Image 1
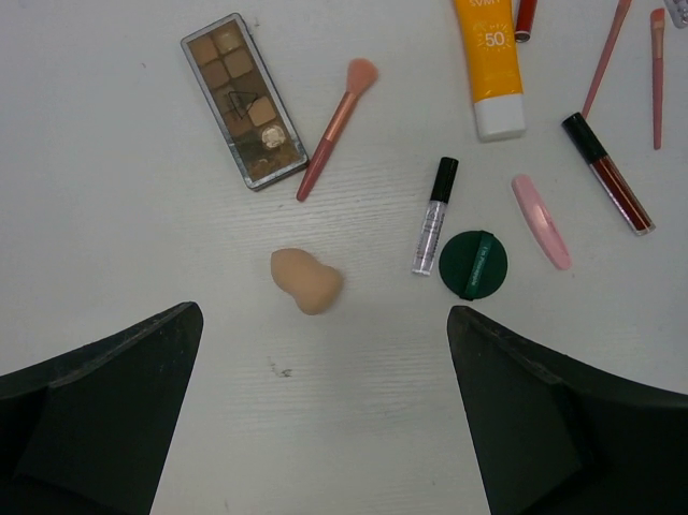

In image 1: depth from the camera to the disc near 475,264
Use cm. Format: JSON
{"estimate_cm": 30.9}
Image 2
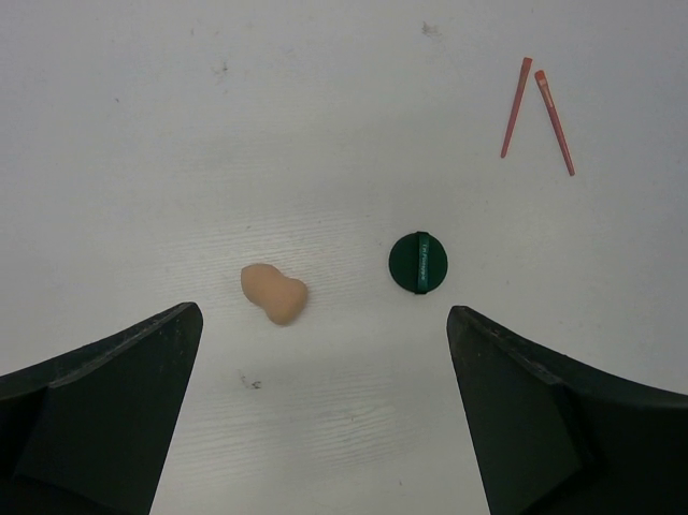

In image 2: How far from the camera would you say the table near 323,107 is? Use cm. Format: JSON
{"estimate_cm": 37.1}
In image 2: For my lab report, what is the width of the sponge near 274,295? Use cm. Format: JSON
{"estimate_cm": 3.1}
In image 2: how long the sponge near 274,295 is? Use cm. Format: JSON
{"estimate_cm": 5.6}
